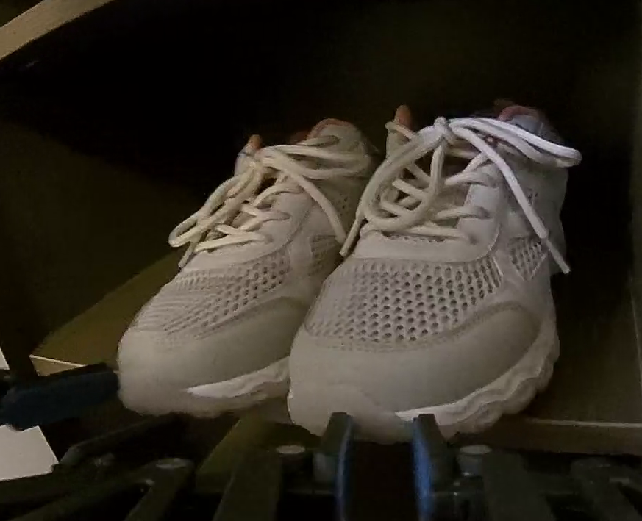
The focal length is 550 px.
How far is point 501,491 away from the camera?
7.4cm

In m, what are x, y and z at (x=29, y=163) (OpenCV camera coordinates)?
(-0.183, -0.063, 0.308)

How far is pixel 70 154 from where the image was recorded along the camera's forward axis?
0.335m

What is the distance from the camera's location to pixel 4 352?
0.945 feet

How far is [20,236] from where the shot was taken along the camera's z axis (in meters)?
0.305

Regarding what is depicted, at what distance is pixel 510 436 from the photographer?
6.57 inches

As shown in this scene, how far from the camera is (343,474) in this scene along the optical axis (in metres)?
0.094

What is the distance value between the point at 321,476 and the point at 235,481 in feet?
0.062

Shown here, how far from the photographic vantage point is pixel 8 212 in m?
0.297

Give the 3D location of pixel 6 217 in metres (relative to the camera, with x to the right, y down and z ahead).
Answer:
(-0.192, -0.029, 0.295)

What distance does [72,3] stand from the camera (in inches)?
7.15

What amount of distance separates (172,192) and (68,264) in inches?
4.10

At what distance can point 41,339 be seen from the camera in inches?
12.31

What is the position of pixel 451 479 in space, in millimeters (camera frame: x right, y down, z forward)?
(22, 38, 88)

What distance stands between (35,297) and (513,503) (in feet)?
1.045
